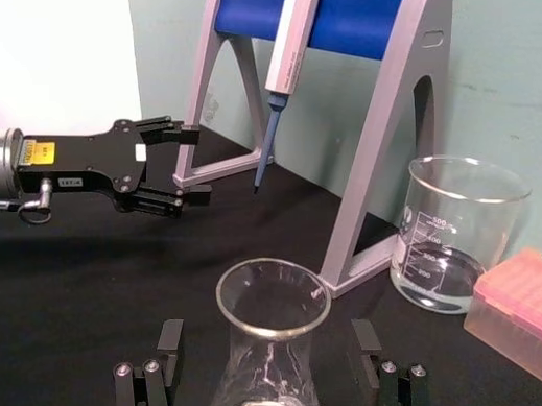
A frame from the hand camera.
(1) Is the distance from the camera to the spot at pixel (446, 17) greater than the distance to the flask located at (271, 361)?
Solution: Yep
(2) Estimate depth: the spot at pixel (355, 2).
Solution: Roughly 35.1 cm
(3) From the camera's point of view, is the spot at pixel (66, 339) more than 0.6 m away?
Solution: Nope
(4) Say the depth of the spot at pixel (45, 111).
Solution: Roughly 92.7 cm
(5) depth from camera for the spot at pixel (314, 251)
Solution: Roughly 44.8 cm
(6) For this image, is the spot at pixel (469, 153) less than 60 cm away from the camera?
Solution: Yep
